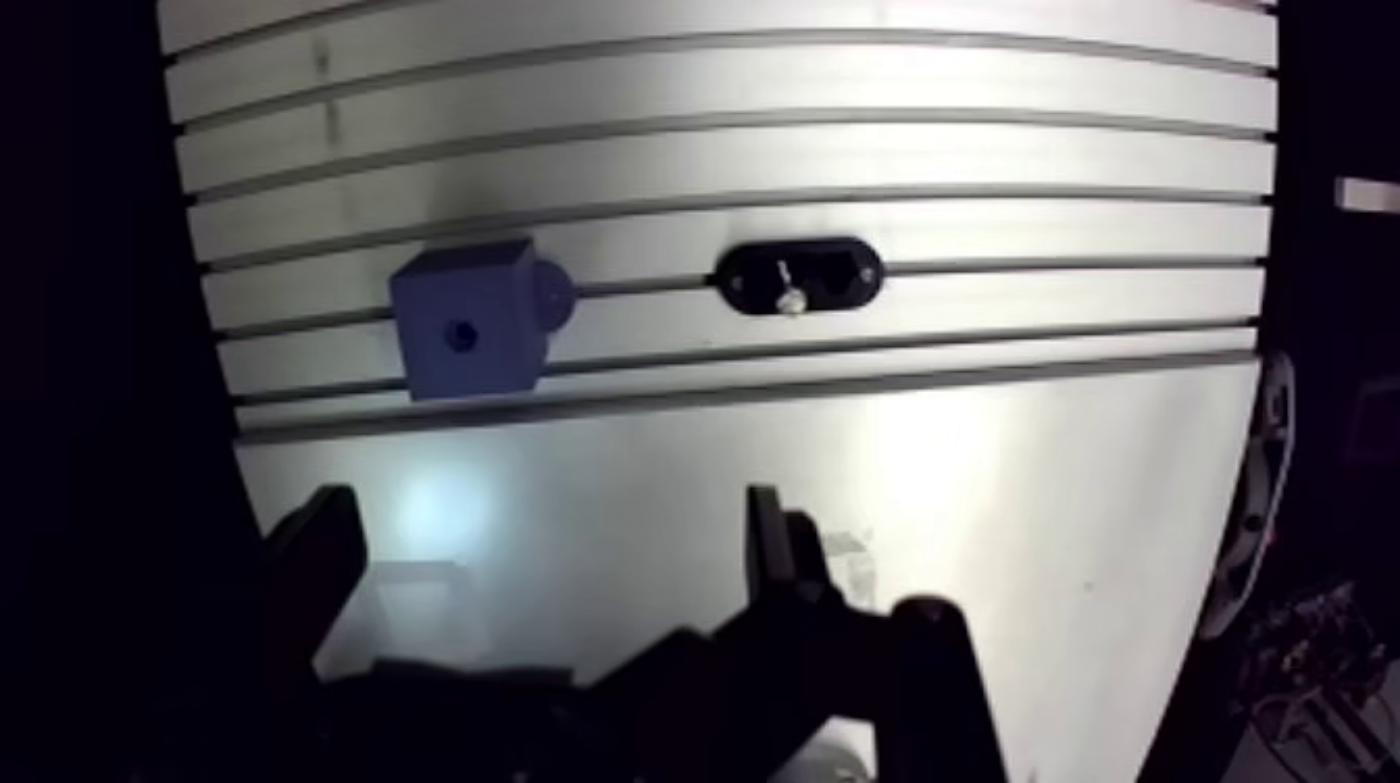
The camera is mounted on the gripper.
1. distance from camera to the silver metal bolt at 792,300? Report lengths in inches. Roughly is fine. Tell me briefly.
The camera is 18 inches from the silver metal bolt at 792,300.
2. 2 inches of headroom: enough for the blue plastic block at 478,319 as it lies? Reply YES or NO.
NO
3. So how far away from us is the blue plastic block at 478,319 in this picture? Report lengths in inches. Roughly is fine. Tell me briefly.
Somewhere near 17 inches.
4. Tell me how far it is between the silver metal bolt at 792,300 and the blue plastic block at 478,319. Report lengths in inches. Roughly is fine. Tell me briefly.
7 inches
